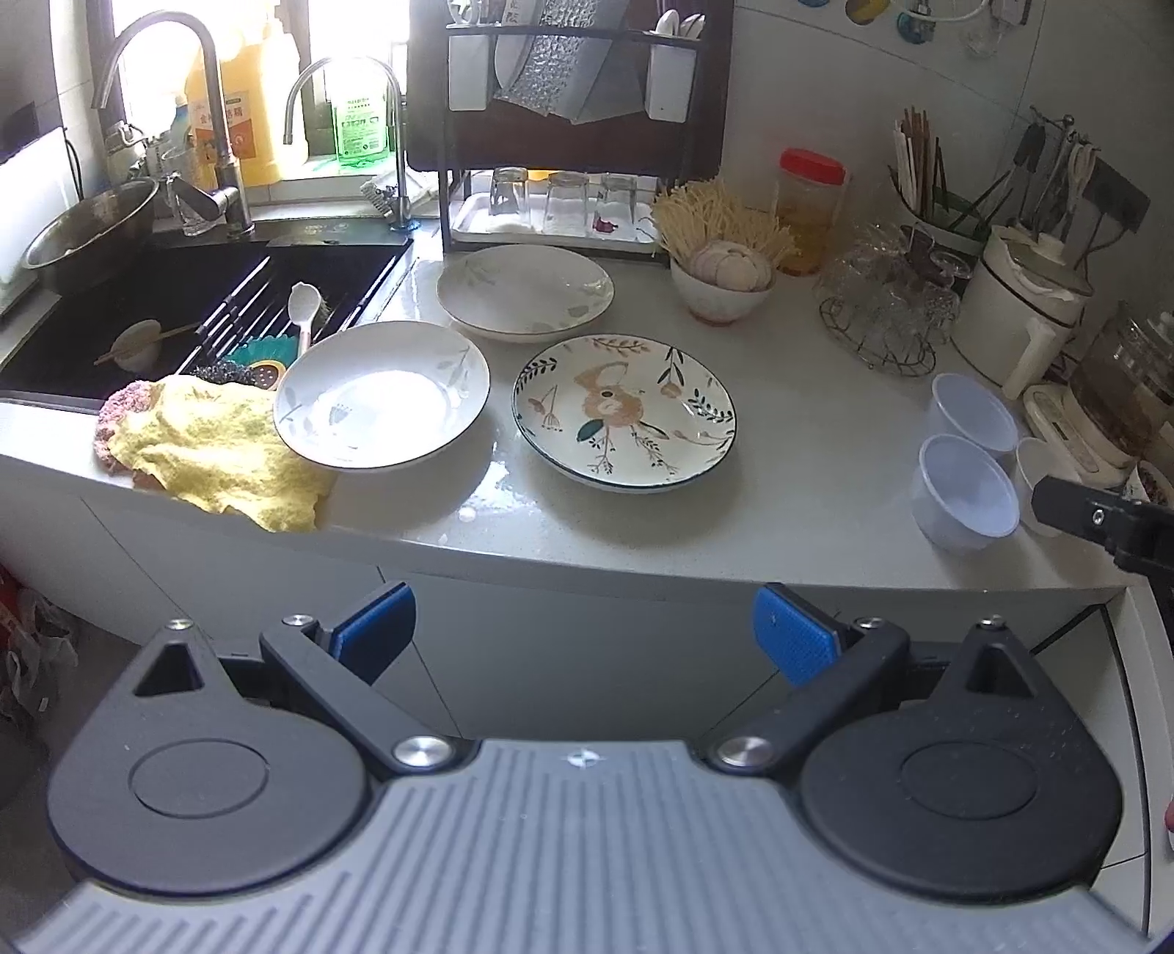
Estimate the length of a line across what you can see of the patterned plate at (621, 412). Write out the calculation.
Actual span ≈ 18.2 cm
Edge pixels: (513, 406), (735, 421)
Apparent span = sqrt((735 - 513)^2 + (421 - 406)^2) = 223 px
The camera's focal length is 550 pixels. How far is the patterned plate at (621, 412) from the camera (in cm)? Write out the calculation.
Distance = focal length * actual span / apparent span = 550 * 18.2 / 223 = 44.9 cm
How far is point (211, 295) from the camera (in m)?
0.733
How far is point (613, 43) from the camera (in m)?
0.467
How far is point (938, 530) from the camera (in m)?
0.398
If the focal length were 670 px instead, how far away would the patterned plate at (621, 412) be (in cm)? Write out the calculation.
Distance = focal length * actual span / apparent span = 670 * 18.2 / 223 = 54.7 cm
